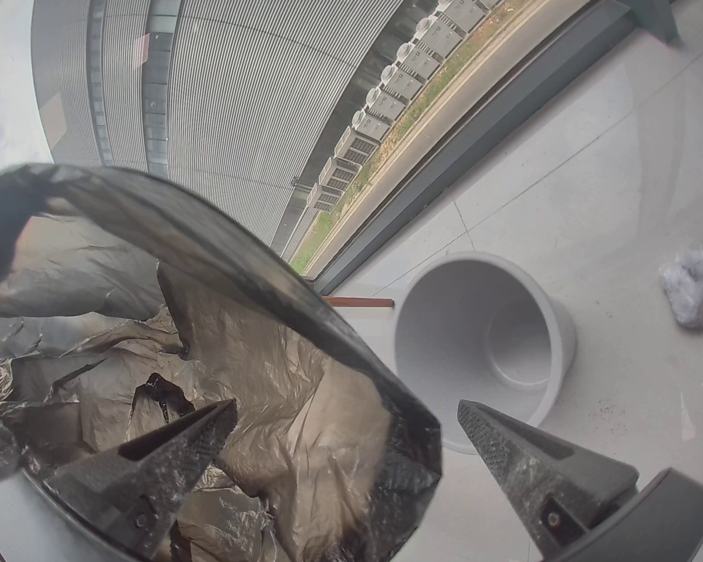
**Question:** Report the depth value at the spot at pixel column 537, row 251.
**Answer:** I'd estimate 35.1 cm.

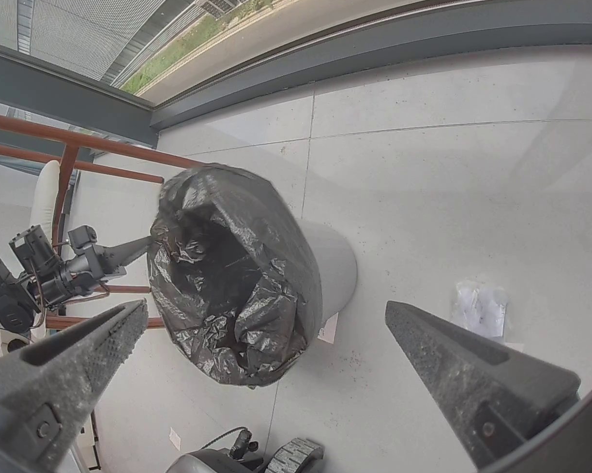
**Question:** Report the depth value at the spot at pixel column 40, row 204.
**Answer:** I'd estimate 29.6 cm.

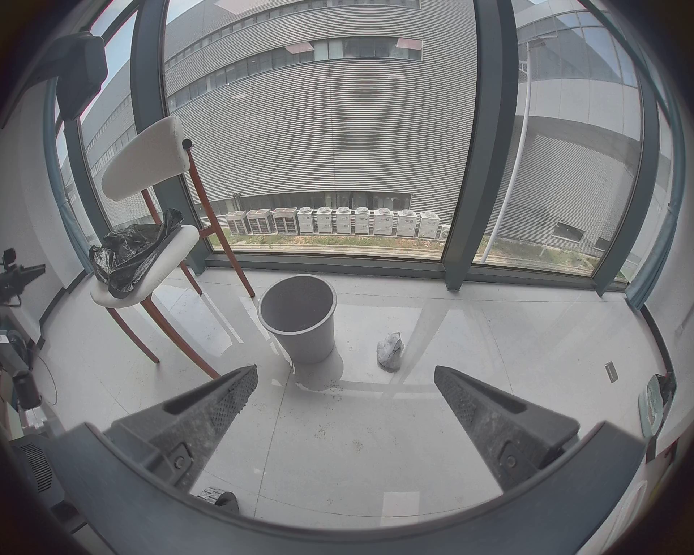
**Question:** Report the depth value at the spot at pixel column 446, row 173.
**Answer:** I'd estimate 60.7 cm.

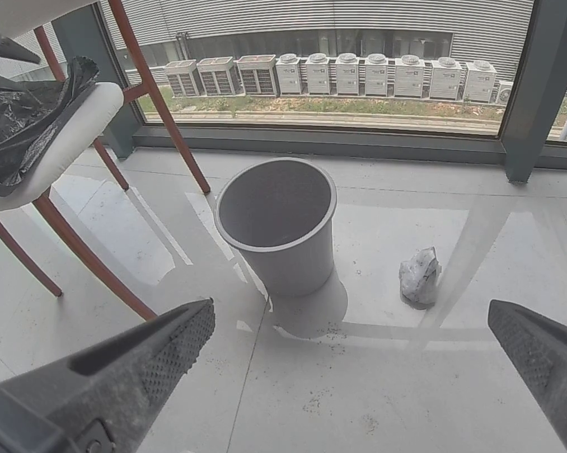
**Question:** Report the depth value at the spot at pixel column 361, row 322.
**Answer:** I'd estimate 57.8 cm.

